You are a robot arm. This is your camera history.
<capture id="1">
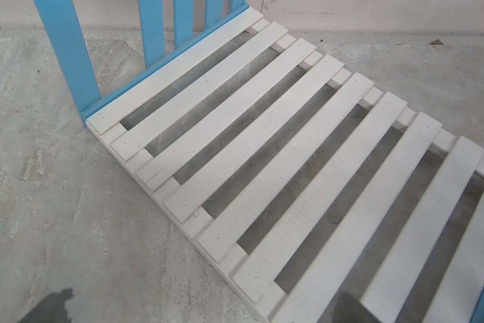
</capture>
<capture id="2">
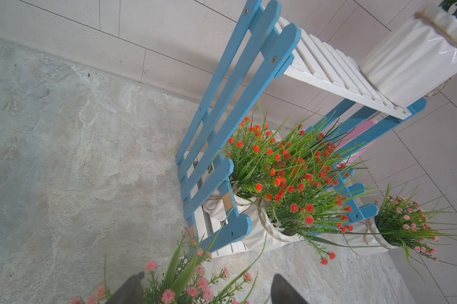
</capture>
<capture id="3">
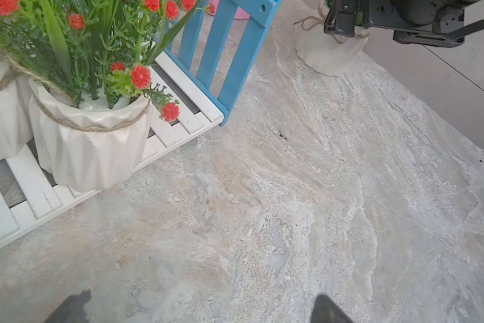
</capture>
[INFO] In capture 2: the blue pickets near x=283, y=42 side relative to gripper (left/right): right
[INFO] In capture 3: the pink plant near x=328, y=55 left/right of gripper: right
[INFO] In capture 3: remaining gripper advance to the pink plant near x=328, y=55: 382 millimetres
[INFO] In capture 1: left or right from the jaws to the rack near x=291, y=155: right
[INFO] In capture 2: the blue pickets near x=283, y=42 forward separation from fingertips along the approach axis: 123 millimetres
